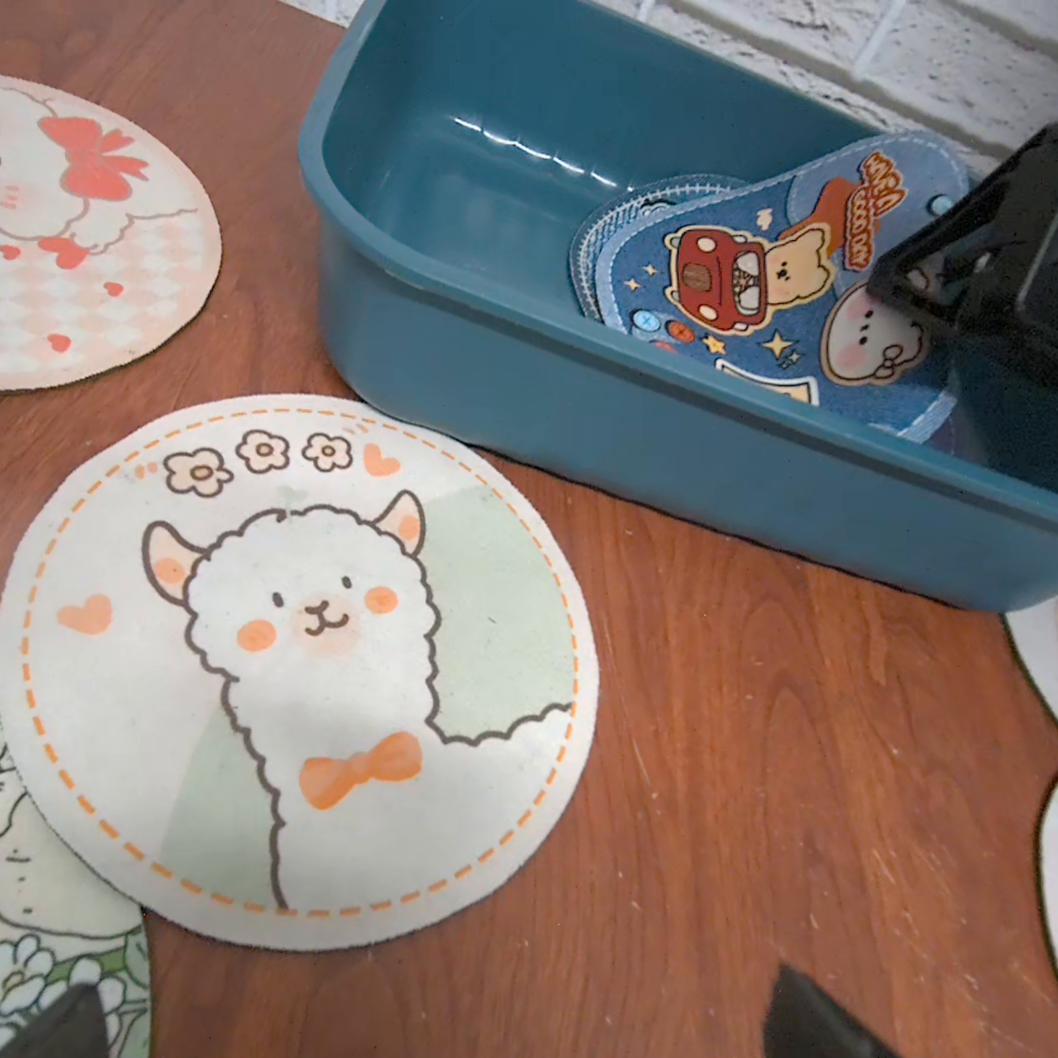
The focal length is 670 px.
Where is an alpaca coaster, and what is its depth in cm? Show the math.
Position in the image: (293, 657)
Edges: (5, 721), (587, 622)
Apparent size = √((587 − 5)² + (721 − 622)²) = 590 px
Physical size ≈ 17.1 cm
Depth = focal length × physical size / apparent size = 670 × 17.1 / 590 = 19.4 cm
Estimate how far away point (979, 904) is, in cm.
22.0
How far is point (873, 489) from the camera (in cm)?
23.4
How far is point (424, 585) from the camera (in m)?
0.22
